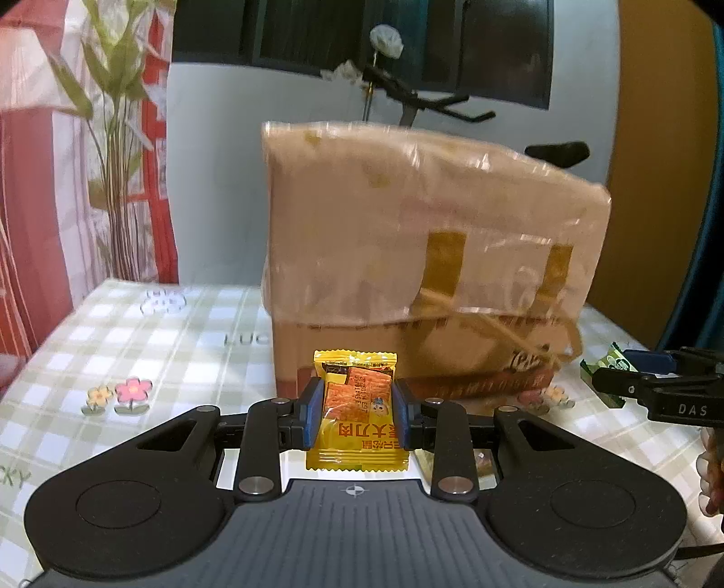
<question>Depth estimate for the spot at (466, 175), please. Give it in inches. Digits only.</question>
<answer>8.0</answer>
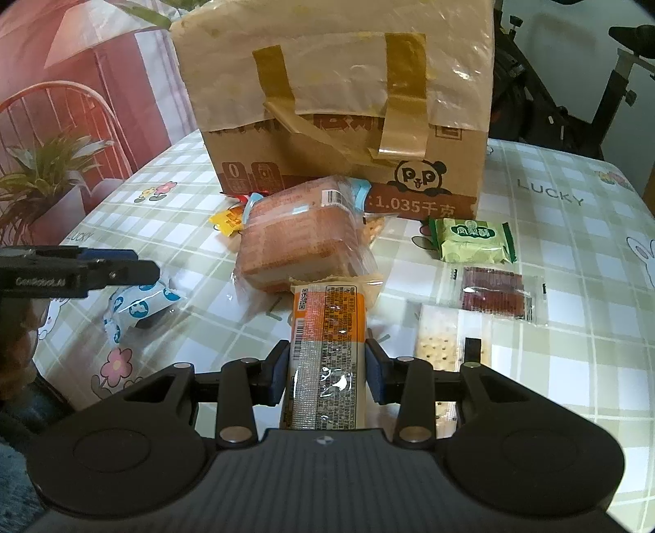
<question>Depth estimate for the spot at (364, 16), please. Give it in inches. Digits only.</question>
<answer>6.1</answer>
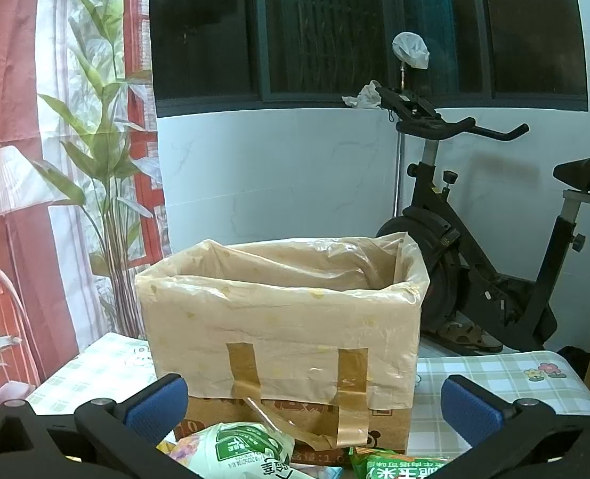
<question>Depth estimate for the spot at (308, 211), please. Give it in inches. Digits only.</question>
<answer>63.7</answer>
